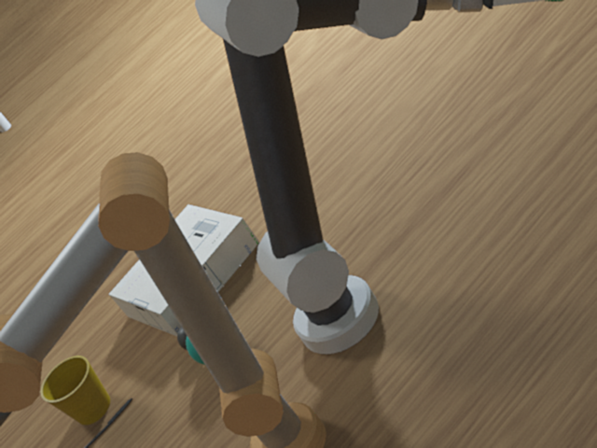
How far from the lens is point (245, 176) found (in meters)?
1.933

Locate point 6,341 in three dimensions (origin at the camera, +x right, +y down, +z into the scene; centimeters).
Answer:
(-31.5, 12.6, 116.0)

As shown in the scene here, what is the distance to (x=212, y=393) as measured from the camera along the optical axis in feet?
5.113

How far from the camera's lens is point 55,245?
6.836ft

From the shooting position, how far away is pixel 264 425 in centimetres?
131.9

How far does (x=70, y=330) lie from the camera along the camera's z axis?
1.849 m

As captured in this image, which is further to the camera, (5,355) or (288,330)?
(288,330)

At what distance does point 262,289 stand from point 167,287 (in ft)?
1.616

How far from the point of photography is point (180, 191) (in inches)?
78.91

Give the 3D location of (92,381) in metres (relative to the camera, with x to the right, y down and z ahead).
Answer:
(-0.309, 0.236, 1.613)

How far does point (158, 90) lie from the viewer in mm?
2357

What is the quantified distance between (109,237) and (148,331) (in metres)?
0.636

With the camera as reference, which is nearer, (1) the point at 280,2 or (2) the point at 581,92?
(1) the point at 280,2

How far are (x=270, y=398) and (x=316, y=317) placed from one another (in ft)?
0.710

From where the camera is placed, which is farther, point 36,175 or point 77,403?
point 36,175

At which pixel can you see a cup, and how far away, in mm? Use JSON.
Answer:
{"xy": [84, 398], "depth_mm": 1602}

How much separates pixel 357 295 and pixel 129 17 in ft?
4.845

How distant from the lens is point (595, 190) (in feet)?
4.850
